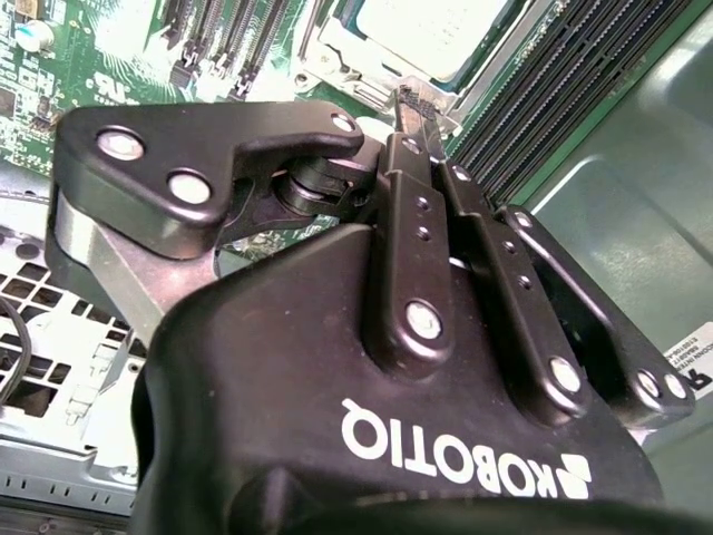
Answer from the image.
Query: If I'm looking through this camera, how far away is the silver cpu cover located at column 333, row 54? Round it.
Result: around 16 cm
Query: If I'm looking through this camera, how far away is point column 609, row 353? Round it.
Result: around 11 cm
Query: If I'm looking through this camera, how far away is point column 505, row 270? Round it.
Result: around 10 cm
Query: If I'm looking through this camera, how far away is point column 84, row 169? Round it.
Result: around 8 cm
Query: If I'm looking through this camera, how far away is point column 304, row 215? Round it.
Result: around 13 cm
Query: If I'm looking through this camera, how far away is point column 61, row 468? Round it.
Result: around 23 cm
